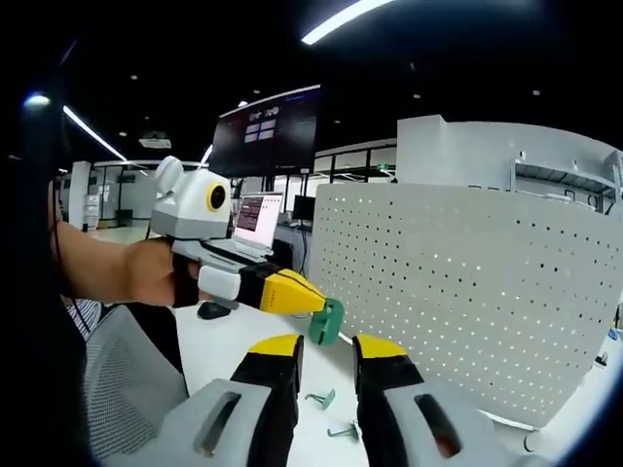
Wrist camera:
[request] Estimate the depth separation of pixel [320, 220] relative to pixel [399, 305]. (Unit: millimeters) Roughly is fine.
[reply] 185 millimetres
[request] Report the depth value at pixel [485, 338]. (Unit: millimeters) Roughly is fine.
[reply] 217 millimetres
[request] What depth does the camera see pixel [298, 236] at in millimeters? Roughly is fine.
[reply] 2662 millimetres
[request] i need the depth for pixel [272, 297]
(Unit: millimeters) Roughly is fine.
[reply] 138 millimetres
